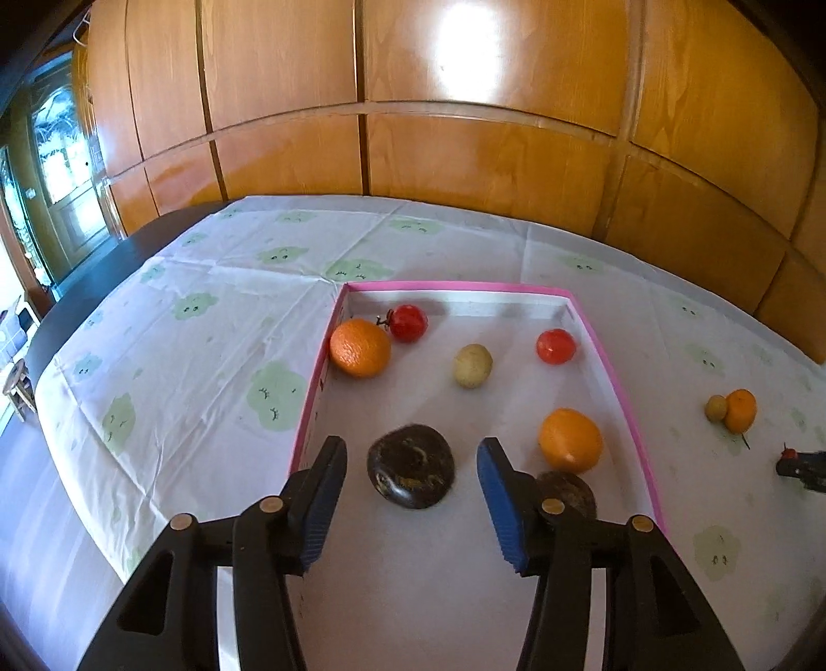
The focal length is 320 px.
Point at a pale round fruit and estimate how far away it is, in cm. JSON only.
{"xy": [474, 362], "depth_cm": 19.1}
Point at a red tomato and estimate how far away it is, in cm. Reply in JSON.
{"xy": [555, 346], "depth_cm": 20.3}
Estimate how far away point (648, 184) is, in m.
0.30
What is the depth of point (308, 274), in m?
0.30
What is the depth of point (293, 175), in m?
0.48
